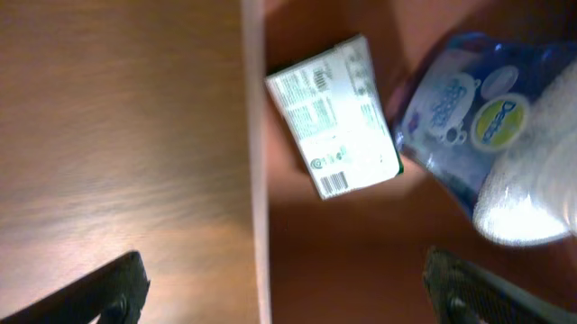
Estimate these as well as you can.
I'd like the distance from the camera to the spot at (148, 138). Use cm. 19.0 cm.
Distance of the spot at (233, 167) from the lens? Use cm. 20.3 cm.
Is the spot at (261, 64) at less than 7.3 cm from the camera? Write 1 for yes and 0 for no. 0
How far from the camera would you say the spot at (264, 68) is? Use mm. 175 mm.
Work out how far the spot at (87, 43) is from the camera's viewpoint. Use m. 0.164 m.
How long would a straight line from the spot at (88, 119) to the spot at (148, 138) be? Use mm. 37 mm.
